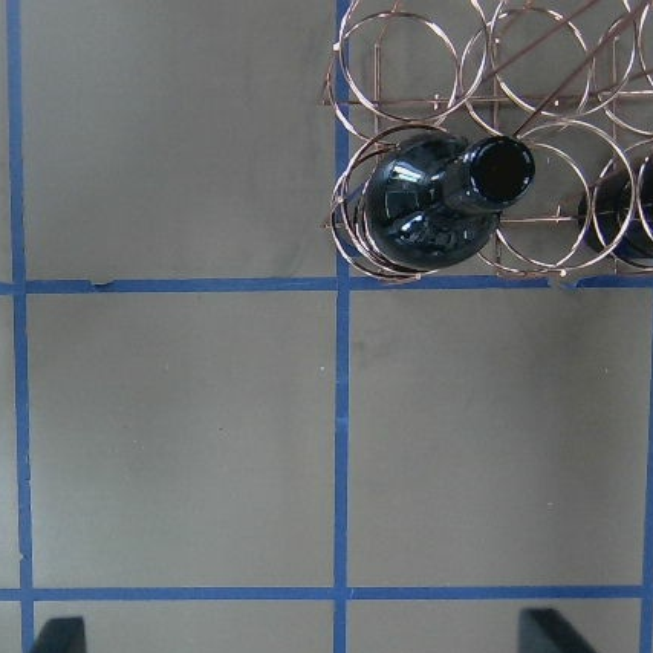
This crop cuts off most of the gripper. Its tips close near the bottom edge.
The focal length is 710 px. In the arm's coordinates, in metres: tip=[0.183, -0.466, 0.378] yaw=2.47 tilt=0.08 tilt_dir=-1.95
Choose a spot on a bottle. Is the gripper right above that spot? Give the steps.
Bottle: pixel (436, 198)
Where the gripper would land: (275, 435)
Offset right in the picture ~ 0.075 m
Offset up in the picture ~ 0.135 m
Picture right, in the arm's axes = (cos(yaw), sin(yaw)) = (cos(2.47), sin(2.47)) = (-0.783, 0.622)
Picture up, in the arm's axes = (-sin(yaw), cos(yaw)) = (-0.622, -0.783)
Move = offset right * picture right + offset up * picture up = 0.075 * (-0.783, 0.622) + 0.135 * (-0.622, -0.783) = (-0.143, -0.059) m
New position = tip + move = (0.183, -0.466) + (-0.143, -0.059) = (0.040, -0.525) m
Length of the move = sqrt((-0.143)**2 + (-0.059)**2) = 0.155 m
Lined up (within 0.02 m)? 0.155 >= 0.02, so no
